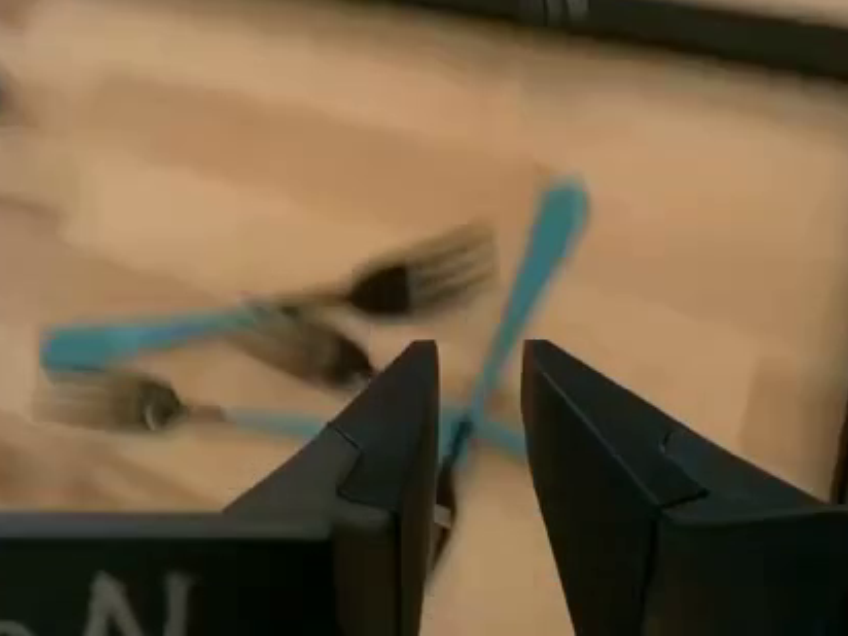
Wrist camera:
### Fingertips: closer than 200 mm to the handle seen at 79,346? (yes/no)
no

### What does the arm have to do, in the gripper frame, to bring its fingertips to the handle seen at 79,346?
left 161 mm, down 79 mm, forward 157 mm

